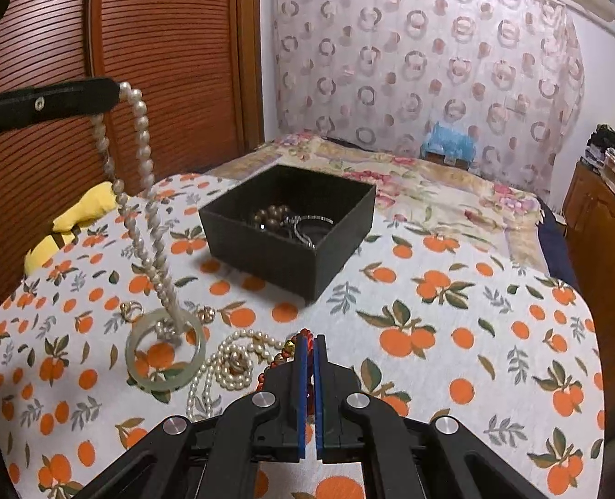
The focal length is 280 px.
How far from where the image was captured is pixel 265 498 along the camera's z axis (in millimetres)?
113

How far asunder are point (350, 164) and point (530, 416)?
125.1 centimetres

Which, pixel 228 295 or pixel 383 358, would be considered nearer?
pixel 383 358

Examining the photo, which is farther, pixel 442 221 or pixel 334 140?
pixel 334 140

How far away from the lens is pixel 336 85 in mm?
1875

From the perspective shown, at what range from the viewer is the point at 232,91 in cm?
118.8

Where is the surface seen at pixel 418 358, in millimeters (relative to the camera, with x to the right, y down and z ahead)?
(82, 79, 186)

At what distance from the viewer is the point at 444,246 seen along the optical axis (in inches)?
11.42

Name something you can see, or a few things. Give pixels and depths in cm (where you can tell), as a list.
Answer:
- pale jade bangle [165,353]
- small-pearl necklace [238,364]
- slatted wardrobe [151,56]: 73.4 cm
- black box [289,235]
- red bead string [286,355]
- strand [146,157]

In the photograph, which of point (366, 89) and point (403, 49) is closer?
point (403, 49)

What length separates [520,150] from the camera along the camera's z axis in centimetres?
144.5

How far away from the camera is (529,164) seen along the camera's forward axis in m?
1.44

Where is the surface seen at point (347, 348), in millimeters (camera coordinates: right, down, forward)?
(29, 73, 198)

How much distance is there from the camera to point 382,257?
0.917 ft

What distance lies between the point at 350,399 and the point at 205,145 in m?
1.30

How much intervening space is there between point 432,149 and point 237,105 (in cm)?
127.1

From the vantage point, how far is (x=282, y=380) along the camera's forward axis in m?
0.09

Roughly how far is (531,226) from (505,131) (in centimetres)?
101.3
